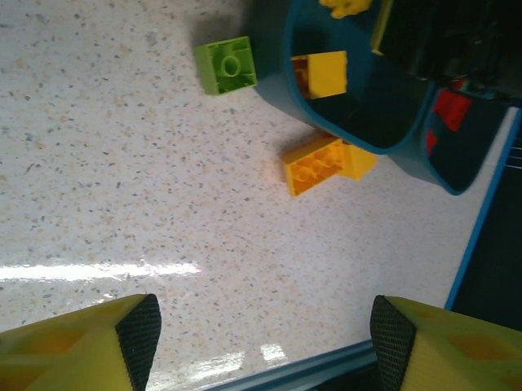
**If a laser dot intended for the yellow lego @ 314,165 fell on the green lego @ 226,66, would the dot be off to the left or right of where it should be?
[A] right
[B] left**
B

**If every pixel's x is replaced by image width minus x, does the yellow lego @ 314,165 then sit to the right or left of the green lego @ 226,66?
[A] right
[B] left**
B

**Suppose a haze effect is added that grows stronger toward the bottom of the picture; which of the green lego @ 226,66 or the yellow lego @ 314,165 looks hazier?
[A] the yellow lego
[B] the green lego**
A

